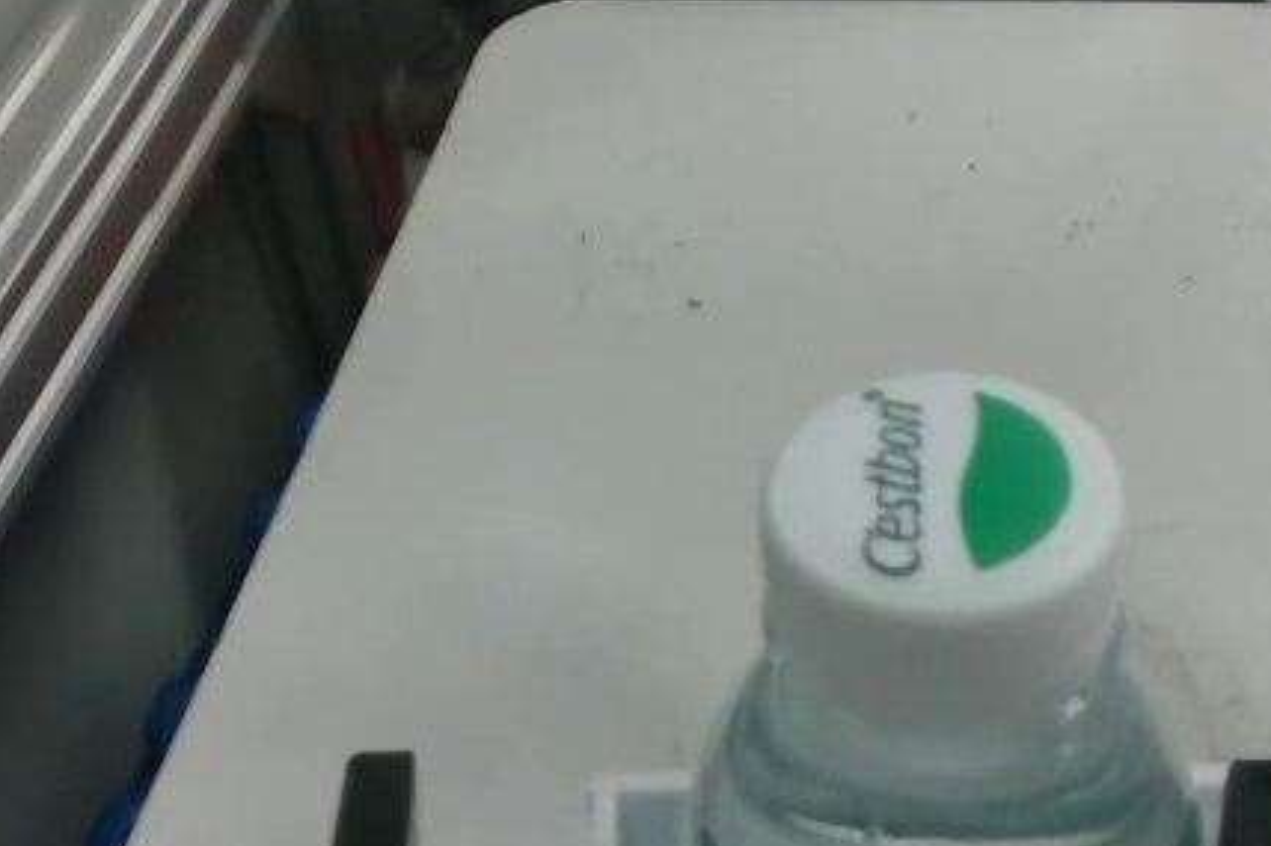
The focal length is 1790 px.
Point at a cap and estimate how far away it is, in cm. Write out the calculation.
Pixel: (945, 503)
Edges: (942, 372), (942, 731)
Apparent size = 731 − 372 = 359 px
True size ≈ 3.9 cm
Distance = focal length × true size ÷ apparent size = 1790 × 3.9 ÷ 359 = 19.4 cm
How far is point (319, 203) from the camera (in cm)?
86.1
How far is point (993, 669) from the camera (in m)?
0.178
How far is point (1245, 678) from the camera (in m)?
0.368
